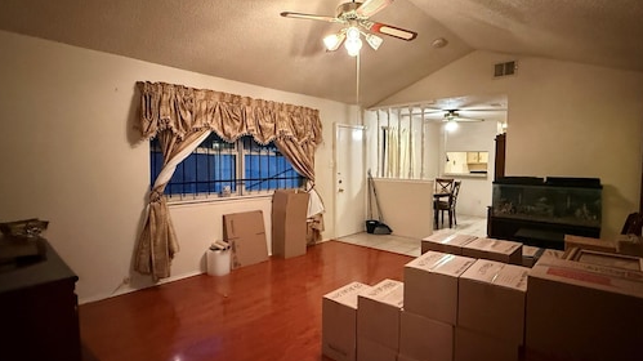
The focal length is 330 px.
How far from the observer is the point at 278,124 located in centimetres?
452

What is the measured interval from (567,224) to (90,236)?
5.12 meters

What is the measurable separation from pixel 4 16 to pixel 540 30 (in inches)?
177

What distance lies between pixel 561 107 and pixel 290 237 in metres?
3.89

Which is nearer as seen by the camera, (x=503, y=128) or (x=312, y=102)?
(x=312, y=102)

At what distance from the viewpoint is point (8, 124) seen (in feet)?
9.37

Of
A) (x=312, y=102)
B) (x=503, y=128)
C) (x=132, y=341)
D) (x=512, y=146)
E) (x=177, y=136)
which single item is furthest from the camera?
(x=503, y=128)

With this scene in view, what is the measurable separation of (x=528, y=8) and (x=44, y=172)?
14.1ft

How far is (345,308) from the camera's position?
2166 mm

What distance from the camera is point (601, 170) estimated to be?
362cm

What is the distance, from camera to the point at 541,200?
12.6ft

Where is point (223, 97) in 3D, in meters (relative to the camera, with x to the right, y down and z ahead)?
(-1.14, -0.99, 3.97)

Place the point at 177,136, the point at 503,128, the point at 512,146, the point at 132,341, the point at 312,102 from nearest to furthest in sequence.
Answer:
1. the point at 132,341
2. the point at 177,136
3. the point at 512,146
4. the point at 312,102
5. the point at 503,128

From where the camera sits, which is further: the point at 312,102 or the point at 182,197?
the point at 312,102

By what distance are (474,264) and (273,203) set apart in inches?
130

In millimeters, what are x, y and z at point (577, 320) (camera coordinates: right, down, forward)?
(1020, 555, 1223)

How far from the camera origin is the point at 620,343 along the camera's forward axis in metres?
1.13

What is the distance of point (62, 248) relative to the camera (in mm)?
3138

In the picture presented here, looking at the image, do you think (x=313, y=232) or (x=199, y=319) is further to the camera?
(x=313, y=232)

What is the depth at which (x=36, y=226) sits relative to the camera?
108 inches

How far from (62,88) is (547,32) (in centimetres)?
448

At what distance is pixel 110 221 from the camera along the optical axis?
3.37 metres

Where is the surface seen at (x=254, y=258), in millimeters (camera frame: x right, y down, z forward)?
(-854, 1016, 4362)
